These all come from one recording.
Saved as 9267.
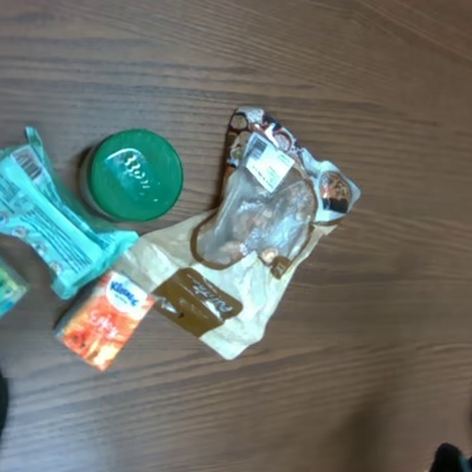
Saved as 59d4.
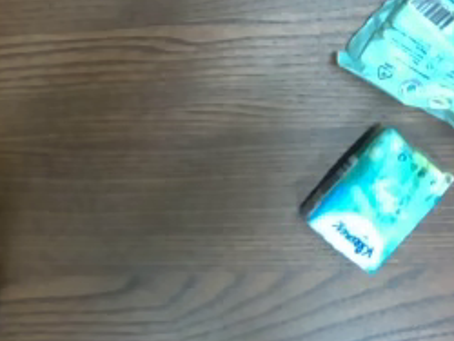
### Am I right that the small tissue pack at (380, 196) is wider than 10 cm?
nope

